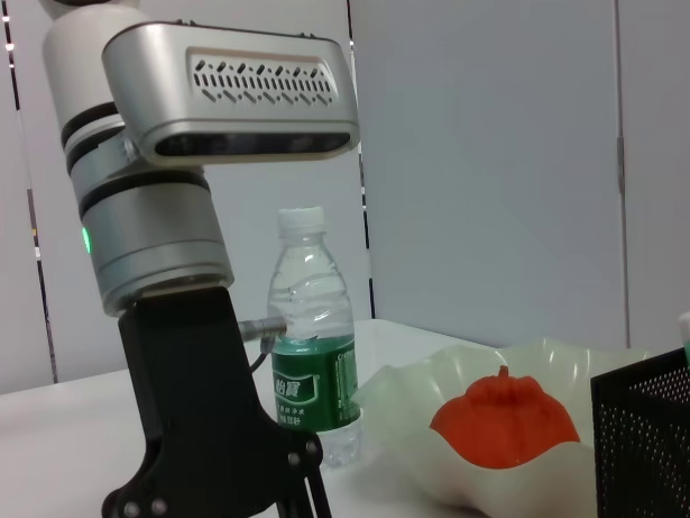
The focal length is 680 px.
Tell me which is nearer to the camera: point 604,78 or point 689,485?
point 689,485

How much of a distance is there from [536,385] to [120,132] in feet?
0.898

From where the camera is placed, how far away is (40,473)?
50.6cm

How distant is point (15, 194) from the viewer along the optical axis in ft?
2.427

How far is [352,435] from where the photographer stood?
47.4 centimetres

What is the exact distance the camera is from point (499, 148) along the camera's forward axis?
703 millimetres

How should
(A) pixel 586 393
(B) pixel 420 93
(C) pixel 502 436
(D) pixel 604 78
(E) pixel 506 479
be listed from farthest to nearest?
(B) pixel 420 93
(D) pixel 604 78
(A) pixel 586 393
(C) pixel 502 436
(E) pixel 506 479

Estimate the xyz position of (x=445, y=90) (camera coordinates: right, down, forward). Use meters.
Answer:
(0.113, -0.189, 0.763)

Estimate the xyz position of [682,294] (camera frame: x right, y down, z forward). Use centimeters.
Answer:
(27.4, 2.9, 55.2)

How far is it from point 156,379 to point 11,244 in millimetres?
589

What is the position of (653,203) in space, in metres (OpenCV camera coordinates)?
(0.255, -0.046, 0.563)

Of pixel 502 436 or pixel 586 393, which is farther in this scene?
pixel 586 393

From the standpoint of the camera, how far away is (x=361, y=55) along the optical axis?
89.3 cm

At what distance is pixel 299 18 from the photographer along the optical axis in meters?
0.867

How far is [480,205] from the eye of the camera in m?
0.740

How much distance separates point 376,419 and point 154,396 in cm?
22.8

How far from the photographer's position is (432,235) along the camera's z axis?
2.687ft

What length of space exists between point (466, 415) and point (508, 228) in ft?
1.156

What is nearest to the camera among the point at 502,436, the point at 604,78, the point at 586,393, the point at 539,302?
the point at 502,436

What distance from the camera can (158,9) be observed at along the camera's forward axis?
0.788 meters

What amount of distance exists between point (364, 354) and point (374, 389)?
0.973 feet

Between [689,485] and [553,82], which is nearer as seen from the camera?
[689,485]

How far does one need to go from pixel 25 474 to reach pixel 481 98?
54.2cm
